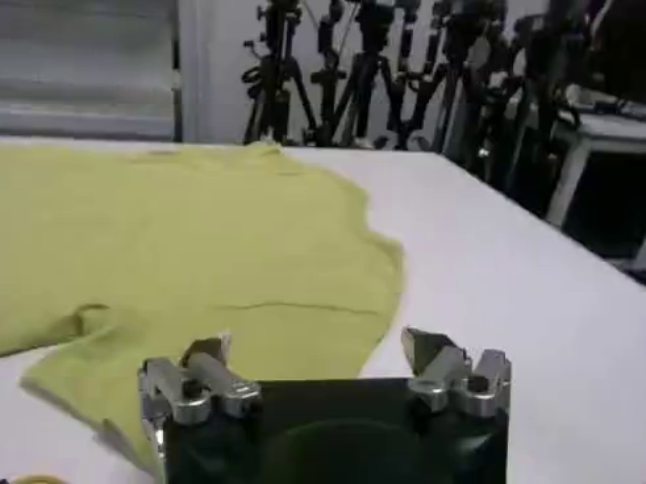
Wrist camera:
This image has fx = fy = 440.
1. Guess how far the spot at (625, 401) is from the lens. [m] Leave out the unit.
0.26
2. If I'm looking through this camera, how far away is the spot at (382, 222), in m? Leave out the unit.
0.46
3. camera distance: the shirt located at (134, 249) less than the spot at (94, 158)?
Yes.
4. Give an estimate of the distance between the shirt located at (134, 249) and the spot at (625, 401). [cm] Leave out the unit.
36
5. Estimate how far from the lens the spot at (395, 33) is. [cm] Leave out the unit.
154
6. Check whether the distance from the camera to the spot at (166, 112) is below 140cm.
Yes.
